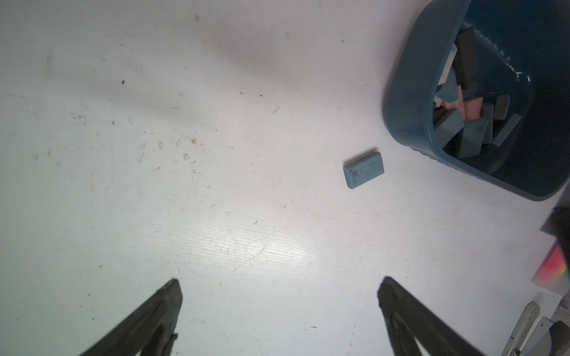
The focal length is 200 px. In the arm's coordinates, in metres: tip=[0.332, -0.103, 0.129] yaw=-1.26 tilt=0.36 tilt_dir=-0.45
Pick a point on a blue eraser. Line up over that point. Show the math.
Blue eraser: pixel (367, 168)
Going straight down, the gripper lands at: (253, 202)
Gap right in the image ~ 0.127 m
Gap up in the image ~ 0.030 m
Image right, in the arm's axes = (cos(yaw), sin(yaw)) = (cos(-1.26), sin(-1.26)) = (0.306, -0.952)
Image up, in the arm's axes = (-sin(yaw), cos(yaw)) = (0.952, 0.306)
Move = gap right * image right + gap up * image up = 0.127 * (0.306, -0.952) + 0.030 * (0.952, 0.306) = (0.067, -0.112) m
New position = tip + move = (0.332, -0.103) + (0.067, -0.112) = (0.399, -0.215) m
Distance to move = sqrt(0.067**2 + (-0.112)**2) = 0.131 m
Lined up before moving (within 0.02 m)? 0.131 >= 0.02, so no
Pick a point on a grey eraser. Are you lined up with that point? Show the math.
Grey eraser: pixel (476, 126)
Going straight down, the gripper lands at: (253, 202)
Gap right in the image ~ 0.259 m
Gap up in the image ~ 0.072 m
Image right, in the arm's axes = (cos(yaw), sin(yaw)) = (cos(-1.26), sin(-1.26)) = (0.306, -0.952)
Image up, in the arm's axes = (-sin(yaw), cos(yaw)) = (0.952, 0.306)
Move = gap right * image right + gap up * image up = 0.259 * (0.306, -0.952) + 0.072 * (0.952, 0.306) = (0.148, -0.225) m
New position = tip + move = (0.332, -0.103) + (0.148, -0.225) = (0.480, -0.328) m
Distance to move = sqrt(0.148**2 + (-0.225)**2) = 0.269 m
Lined up (within 0.02 m)? 0.269 >= 0.02, so no
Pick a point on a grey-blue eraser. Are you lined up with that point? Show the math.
Grey-blue eraser: pixel (450, 124)
Going straight down, the gripper lands at: (253, 202)
Gap right in the image ~ 0.222 m
Gap up in the image ~ 0.075 m
Image right, in the arm's axes = (cos(yaw), sin(yaw)) = (cos(-1.26), sin(-1.26)) = (0.306, -0.952)
Image up, in the arm's axes = (-sin(yaw), cos(yaw)) = (0.952, 0.306)
Move = gap right * image right + gap up * image up = 0.222 * (0.306, -0.952) + 0.075 * (0.952, 0.306) = (0.139, -0.188) m
New position = tip + move = (0.332, -0.103) + (0.139, -0.188) = (0.471, -0.291) m
Distance to move = sqrt(0.139**2 + (-0.188)**2) = 0.234 m
Lined up (within 0.02 m)? 0.234 >= 0.02, so no
